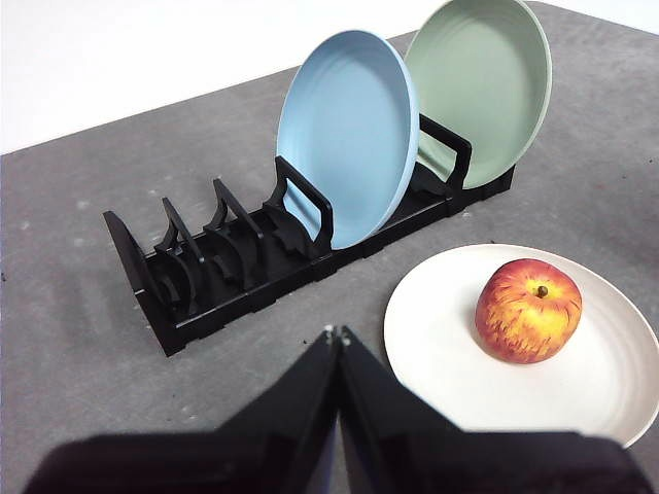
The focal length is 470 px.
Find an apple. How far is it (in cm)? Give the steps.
Position in the image: (529, 303)
Edge pixels: (497, 356), (556, 268)
Span in the image = sqrt((556 - 497)^2 + (356 - 268)^2) = 106 px
True span ≈ 8.0 cm
Distance = focal length * true span / span in the image = 470 * 8.0 / 106 = 35.5 cm
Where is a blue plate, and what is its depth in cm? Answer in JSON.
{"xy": [348, 122], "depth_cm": 45.6}
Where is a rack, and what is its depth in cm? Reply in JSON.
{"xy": [202, 280], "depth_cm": 40.1}
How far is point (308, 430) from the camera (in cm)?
8.2
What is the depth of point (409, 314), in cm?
39.6
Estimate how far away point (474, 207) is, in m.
0.519
